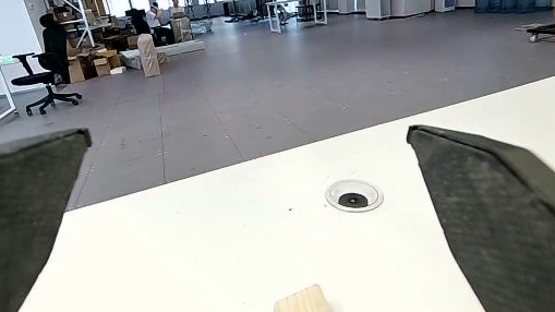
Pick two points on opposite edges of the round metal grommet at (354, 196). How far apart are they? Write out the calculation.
Real span ≈ 6.3 cm
Endpoints: (326, 196), (382, 196)
Apparent span = 382 - 326 = 56 px
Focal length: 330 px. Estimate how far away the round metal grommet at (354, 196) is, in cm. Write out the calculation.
Depth = focal length * real span / apparent span = 330 * 6.3 / 56 = 37.1 cm
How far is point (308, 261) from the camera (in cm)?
29.9
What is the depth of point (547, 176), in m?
0.058
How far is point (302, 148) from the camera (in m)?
0.514
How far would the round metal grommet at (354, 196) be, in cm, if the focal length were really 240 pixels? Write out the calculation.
Depth = focal length * real span / apparent span = 240 * 6.3 / 56 = 27.0 cm
